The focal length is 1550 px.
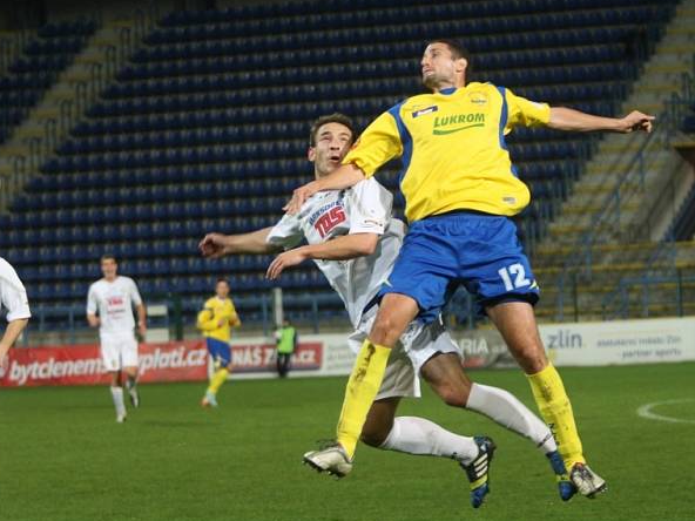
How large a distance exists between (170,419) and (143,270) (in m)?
16.4

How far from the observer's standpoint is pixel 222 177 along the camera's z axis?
3849 centimetres

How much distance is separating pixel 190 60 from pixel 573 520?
33.1 m

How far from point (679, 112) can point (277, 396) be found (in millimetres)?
14658

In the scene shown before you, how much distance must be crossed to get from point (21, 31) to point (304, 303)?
16746mm

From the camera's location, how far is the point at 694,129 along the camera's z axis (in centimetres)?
3478

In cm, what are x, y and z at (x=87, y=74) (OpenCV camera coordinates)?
(-708, -507, 4252)

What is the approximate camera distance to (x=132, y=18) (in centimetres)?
4440

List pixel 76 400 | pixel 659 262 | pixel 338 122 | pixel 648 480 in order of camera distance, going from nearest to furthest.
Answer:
pixel 338 122, pixel 648 480, pixel 76 400, pixel 659 262

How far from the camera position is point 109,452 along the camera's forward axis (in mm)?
15647

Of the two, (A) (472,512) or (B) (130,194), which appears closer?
(A) (472,512)

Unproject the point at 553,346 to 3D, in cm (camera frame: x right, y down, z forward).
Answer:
(404, 169, 3031)

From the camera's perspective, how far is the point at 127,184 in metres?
39.1

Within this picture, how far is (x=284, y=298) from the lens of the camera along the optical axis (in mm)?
32835

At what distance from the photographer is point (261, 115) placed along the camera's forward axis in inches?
1551

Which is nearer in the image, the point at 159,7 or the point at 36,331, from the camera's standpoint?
the point at 36,331

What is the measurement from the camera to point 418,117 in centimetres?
833

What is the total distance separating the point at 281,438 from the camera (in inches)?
652

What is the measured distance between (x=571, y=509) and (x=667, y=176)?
25348 millimetres

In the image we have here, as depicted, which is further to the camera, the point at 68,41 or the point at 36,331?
the point at 68,41

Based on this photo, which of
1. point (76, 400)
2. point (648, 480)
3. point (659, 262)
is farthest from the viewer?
point (659, 262)

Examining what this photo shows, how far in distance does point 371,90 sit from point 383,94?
1.19 ft

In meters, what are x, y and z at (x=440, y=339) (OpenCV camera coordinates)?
(0.53, 0.45, 8.83)
